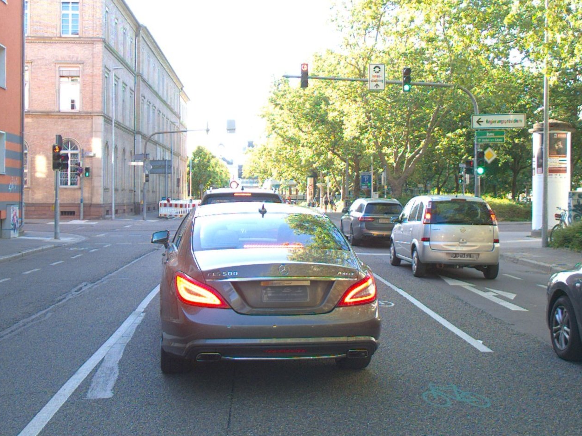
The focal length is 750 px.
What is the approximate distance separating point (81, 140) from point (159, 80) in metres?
25.9

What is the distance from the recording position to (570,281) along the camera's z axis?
7.42 m

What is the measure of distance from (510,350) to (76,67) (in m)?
40.1

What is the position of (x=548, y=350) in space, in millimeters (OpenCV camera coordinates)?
(2645, 1298, 7831)

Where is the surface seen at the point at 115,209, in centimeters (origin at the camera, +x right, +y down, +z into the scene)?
(-1040, -49, 4432)

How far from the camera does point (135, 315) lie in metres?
9.74

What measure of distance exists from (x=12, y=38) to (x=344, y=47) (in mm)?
25559

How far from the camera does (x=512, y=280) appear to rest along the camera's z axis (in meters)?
14.8

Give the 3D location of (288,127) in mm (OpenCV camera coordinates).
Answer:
(-233, -8256, 71771)

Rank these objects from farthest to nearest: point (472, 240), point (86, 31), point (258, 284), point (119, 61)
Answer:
point (119, 61) > point (86, 31) > point (472, 240) > point (258, 284)

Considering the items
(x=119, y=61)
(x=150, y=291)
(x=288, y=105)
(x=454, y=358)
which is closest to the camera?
(x=454, y=358)

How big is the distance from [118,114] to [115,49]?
4.14m

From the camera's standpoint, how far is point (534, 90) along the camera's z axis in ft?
177

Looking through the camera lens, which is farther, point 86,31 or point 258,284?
point 86,31

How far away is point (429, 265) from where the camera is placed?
1475 centimetres

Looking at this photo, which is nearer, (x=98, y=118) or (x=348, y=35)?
(x=98, y=118)

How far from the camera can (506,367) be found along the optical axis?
7.00 meters

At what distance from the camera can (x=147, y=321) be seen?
9219 mm

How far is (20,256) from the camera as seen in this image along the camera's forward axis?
19.4m

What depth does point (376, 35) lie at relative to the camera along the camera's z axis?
4965 centimetres

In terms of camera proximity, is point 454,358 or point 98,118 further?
point 98,118

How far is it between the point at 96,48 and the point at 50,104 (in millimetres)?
4154

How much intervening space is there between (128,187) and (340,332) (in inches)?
1934
